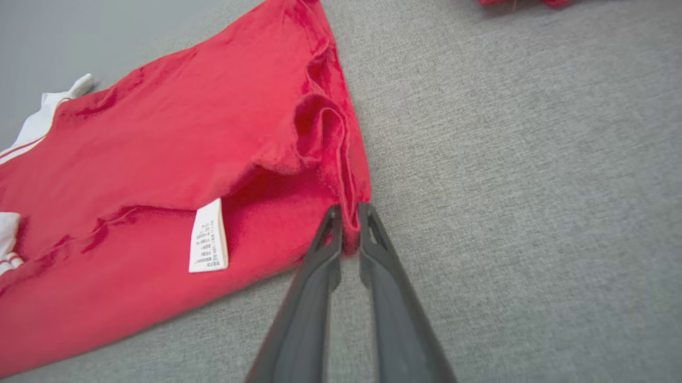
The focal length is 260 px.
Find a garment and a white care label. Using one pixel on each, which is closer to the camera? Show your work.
Garment: at (226, 123), depth: about 17.7 cm
White care label: at (209, 243), depth: about 13.3 cm
Comparison: 13.3 < 17.7
Closer to the camera: white care label
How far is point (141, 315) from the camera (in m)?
0.142
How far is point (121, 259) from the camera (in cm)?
15.8
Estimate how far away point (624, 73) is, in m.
0.125
